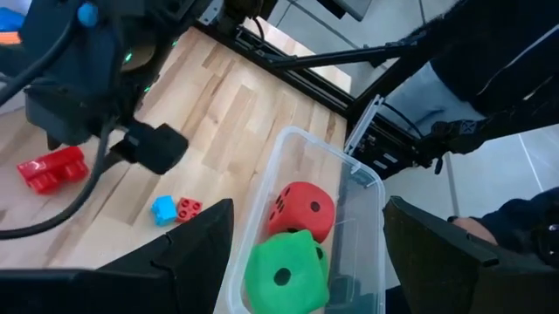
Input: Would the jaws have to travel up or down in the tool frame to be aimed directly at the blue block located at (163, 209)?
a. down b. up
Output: a.
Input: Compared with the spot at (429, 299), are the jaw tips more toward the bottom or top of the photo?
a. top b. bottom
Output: a.
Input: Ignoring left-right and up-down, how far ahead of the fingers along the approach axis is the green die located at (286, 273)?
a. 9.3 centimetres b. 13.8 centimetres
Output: b.
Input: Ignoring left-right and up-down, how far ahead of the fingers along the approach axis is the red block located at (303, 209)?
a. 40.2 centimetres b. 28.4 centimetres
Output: b.
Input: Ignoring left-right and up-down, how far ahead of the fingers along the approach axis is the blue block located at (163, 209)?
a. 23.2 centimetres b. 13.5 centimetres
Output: a.
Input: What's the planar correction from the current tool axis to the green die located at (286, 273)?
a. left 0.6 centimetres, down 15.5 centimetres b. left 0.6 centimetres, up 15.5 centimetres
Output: a.
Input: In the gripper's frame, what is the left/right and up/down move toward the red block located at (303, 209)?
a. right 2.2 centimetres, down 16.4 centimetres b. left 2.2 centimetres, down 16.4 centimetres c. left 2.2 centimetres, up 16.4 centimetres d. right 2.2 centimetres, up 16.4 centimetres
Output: a.
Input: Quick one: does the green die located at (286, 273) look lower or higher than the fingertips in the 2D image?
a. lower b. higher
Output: a.
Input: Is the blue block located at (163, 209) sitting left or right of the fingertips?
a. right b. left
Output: b.
